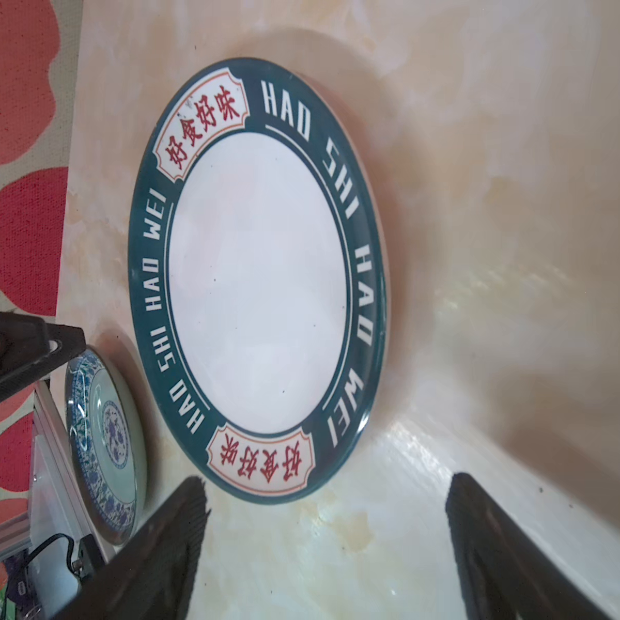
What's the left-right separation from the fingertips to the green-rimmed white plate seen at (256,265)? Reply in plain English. Should be 0.030 metres left.
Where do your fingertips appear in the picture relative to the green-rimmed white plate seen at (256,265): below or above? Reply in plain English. In the picture, the fingertips are below the green-rimmed white plate seen at (256,265).
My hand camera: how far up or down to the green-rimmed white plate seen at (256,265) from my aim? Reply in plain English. Looks like 0.026 metres up.
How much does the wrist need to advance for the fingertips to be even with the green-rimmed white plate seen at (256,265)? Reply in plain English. Looks like 0.091 metres.
